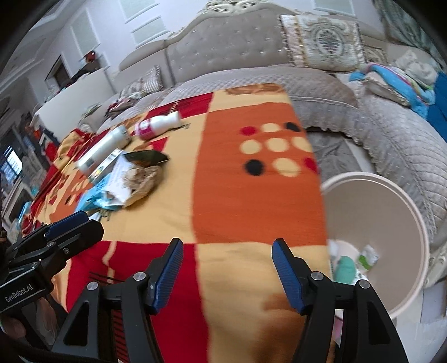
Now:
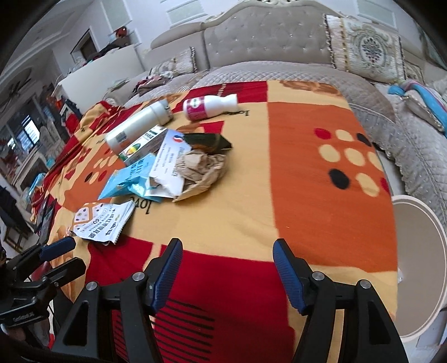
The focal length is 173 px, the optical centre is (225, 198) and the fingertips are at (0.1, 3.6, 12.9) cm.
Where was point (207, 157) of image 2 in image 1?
[143, 169]
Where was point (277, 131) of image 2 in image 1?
[208, 137]
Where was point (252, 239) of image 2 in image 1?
[173, 228]
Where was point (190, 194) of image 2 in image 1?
[133, 200]
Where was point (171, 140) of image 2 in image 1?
[123, 160]
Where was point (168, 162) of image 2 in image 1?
[120, 178]
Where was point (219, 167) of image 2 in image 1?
[152, 176]
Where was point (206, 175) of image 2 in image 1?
[143, 183]
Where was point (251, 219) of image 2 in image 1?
[173, 212]
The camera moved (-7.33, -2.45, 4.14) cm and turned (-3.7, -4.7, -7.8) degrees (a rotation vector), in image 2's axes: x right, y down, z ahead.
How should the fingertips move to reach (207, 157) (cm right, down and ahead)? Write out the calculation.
In image 1: (143, 169)
Lens distortion: too large to triangulate
Depth ≈ 19.5 cm
Right of the camera ≈ -2.0 cm
Down from the camera ≈ -4.8 cm
From the fingertips = (right, down, depth) - fingertips = (-2.0, -4.8, 19.5) - (0.1, 3.6, 12.9) = (-2.1, -8.4, 6.6) cm
Between the fingers? no
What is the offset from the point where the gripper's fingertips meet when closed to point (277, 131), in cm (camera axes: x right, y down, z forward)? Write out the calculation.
In image 1: (208, 137)
Lens distortion: too large to triangulate
Depth ≈ 25.2 cm
Right of the camera ≈ 8.3 cm
Down from the camera ≈ -10.6 cm
From the fingertips = (right, down, depth) - fingertips = (8.3, -10.6, 25.2) - (0.1, 3.6, 12.9) = (8.2, -14.2, 12.3) cm
Between the fingers? no
